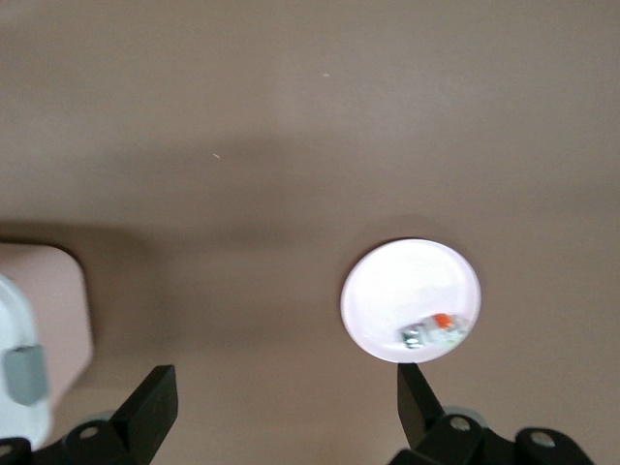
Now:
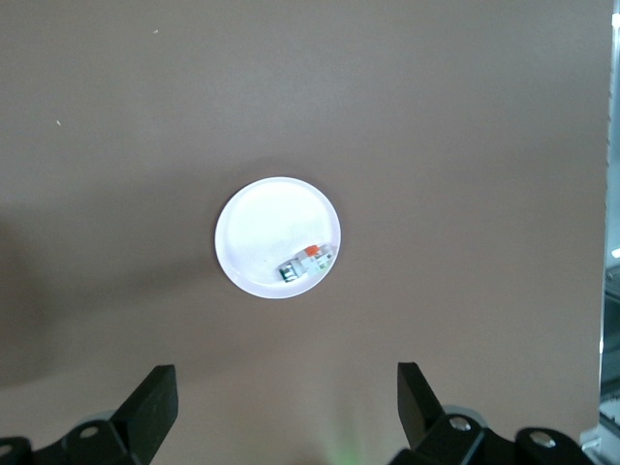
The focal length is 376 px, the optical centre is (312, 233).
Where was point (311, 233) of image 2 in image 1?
[443, 300]
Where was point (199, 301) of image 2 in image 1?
[312, 347]
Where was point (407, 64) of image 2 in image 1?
[599, 131]
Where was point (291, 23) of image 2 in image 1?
[470, 76]
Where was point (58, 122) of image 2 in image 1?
[216, 155]
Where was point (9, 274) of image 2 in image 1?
[147, 288]
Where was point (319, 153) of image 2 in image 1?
[471, 218]
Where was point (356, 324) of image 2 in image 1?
[471, 403]
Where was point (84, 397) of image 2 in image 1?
[188, 412]
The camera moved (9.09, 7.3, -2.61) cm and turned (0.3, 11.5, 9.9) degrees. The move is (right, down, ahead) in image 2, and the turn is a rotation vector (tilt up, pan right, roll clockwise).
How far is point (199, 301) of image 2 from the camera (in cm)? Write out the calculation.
Match in image 1: (312, 347)
Lens distortion: small
Without the rotation = (312, 347) rotated by (-0.3, -11.5, -9.9) degrees = (256, 356)
Shift in x = 256 − 199 = 57 px
Pixels from centre = 256 − 312 = -56 px
Depth = (focal length × move right − pixels from centre × move ahead) / shift = (376 × 9.09 − (-56) × (-2.61)) / 57 = (3417.84 − 146.16) / 57 = 3271.68 / 57 = 57.4 cm
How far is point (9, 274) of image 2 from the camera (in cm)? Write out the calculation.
Match in image 1: (147, 288)
Lens distortion: small
Without the rotation = (147, 288) rotated by (-0.3, -11.5, -9.9) degrees = (61, 334)
Shift in y = 334 − 274 = 60 px
Pixels from centre = 334 − 233 = 101 px
Depth = (focal length × move down − pixels from centre × move ahead) / shift = (376 × 7.3 − 101 × (-2.61)) / 60 = (2744.8 − (-263.61)) / 60 = 3008.41 / 60 = 50.1 cm
